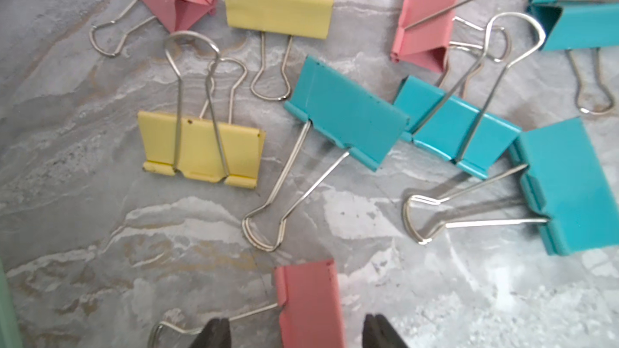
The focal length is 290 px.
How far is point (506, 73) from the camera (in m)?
0.142
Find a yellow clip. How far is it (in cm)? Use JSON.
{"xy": [276, 6], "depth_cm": 12.9}
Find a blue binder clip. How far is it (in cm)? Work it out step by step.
Location: (354, 118)
Edges: (262, 249), (360, 85)
Size in the image = sqrt((360 - 262)^2 + (249 - 85)^2) = 191 px
Physical size ≈ 7.4 cm
Distance = focal length * physical size / size in the image = 290 * 7.4 / 191 = 11.2 cm
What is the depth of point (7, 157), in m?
0.127
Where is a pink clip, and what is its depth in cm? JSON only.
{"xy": [178, 0], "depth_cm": 13.4}
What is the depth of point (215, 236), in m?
0.123
